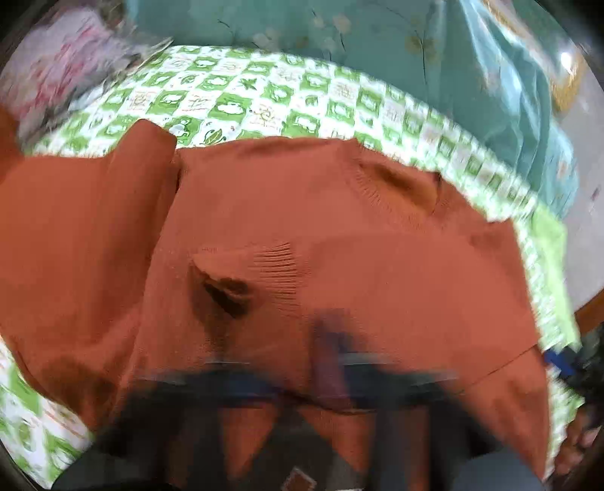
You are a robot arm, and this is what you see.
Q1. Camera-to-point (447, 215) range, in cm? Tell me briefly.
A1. From where the picture was taken, point (447, 215) is about 25.4 cm away.

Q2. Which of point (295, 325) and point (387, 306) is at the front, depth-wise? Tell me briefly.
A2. Of point (295, 325) and point (387, 306), nearest the camera position is point (295, 325).

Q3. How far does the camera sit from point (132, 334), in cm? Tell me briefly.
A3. Point (132, 334) lies at roughly 9.3 cm from the camera.

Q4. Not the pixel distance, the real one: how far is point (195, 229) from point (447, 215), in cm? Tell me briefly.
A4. Measured in 3D, the distance from point (195, 229) to point (447, 215) is 28.5 cm.

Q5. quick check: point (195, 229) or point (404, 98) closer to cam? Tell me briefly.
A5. Looking at point (195, 229) and point (404, 98), the camera sits closer to point (195, 229).

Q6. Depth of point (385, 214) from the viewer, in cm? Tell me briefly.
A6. From where the picture was taken, point (385, 214) is about 20.8 cm away.

